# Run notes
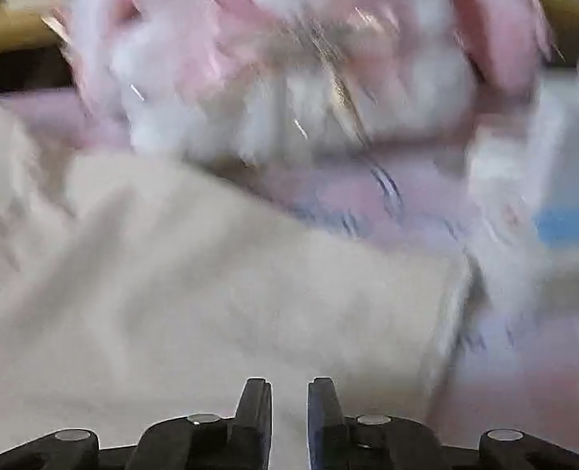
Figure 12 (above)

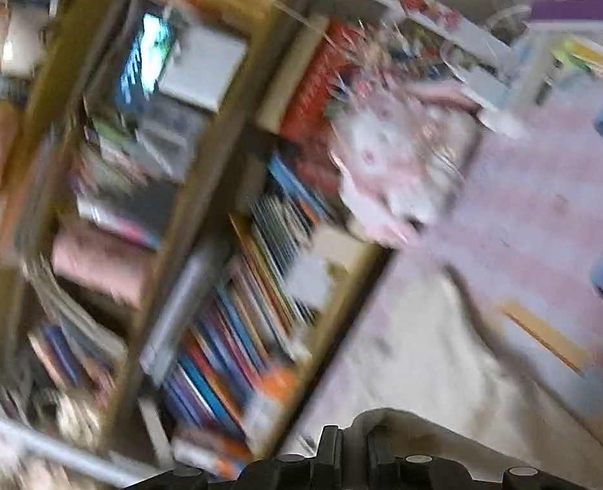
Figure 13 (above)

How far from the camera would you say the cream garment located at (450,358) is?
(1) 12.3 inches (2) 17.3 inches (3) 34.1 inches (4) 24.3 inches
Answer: 2
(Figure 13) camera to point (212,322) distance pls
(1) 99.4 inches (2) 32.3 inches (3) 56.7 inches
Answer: 2
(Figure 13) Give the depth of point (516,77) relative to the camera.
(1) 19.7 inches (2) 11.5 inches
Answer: 1
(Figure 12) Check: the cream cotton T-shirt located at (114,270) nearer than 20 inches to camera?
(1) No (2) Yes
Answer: 2
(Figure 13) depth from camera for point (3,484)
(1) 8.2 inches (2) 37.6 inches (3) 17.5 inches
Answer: 2
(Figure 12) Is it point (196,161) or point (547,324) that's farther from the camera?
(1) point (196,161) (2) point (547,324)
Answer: 1
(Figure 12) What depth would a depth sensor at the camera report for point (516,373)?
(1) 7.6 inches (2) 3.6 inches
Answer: 1
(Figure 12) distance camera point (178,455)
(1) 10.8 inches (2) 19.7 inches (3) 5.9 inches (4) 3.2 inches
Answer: 4
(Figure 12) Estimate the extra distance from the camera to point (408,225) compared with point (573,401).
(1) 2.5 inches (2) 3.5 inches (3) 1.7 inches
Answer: 1
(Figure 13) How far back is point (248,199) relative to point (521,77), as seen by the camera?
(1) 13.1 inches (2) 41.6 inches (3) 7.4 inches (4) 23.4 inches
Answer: 1
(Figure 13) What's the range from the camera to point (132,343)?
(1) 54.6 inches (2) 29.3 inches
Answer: 2
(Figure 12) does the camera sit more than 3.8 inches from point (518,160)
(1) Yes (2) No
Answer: 1
